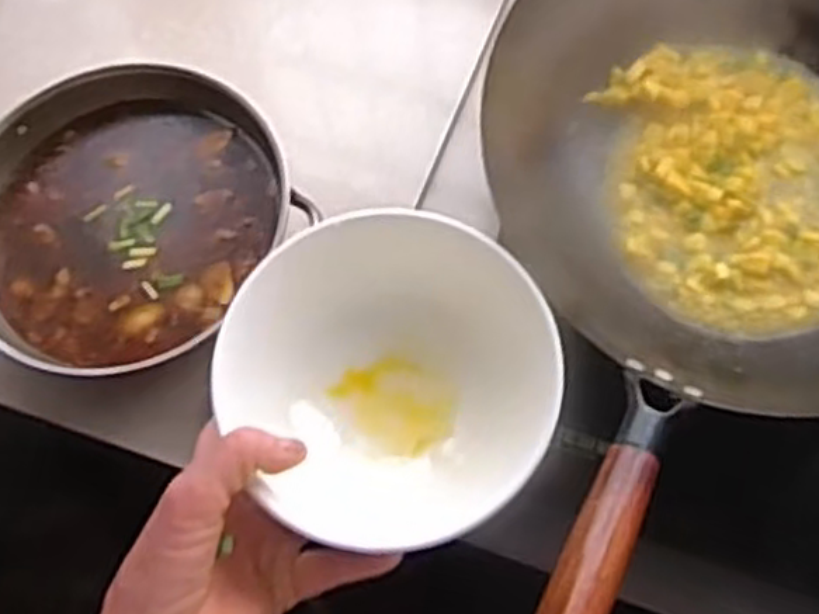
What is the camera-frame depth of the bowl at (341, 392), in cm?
46.4
